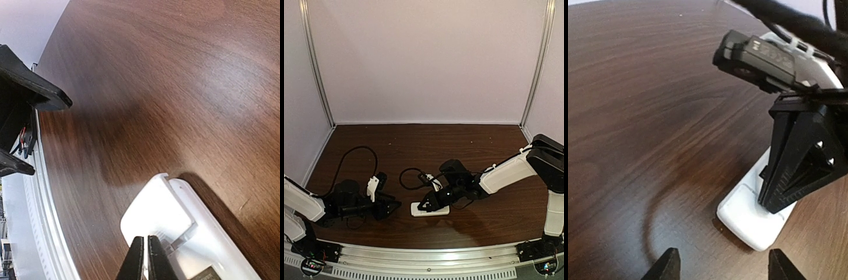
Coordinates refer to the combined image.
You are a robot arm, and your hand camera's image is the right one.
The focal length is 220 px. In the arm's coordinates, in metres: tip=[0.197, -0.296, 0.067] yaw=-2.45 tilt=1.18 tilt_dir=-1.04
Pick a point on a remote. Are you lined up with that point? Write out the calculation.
Remote: pixel (758, 220)
Spot straight below the gripper: (692, 274)
Gap right in the picture ≈ 0.045 m
Gap up in the picture ≈ 0.042 m
Picture right, in the arm's axes = (cos(yaw), sin(yaw)) = (cos(-2.45), sin(-2.45)) = (-0.770, -0.638)
Picture up, in the arm's axes = (-sin(yaw), cos(yaw)) = (0.638, -0.770)
Move = gap right · picture right + gap up · picture up = 0.045 · (-0.770, -0.638) + 0.042 · (0.638, -0.770) = (-0.008, -0.061) m
New position = tip + move = (0.197, -0.296) + (-0.008, -0.061) = (0.189, -0.357) m
Distance to move = √((-0.008)² + (-0.061)²) = 0.062 m
Lined up (within 0.02 m)? 0.062 ≥ 0.02, so no
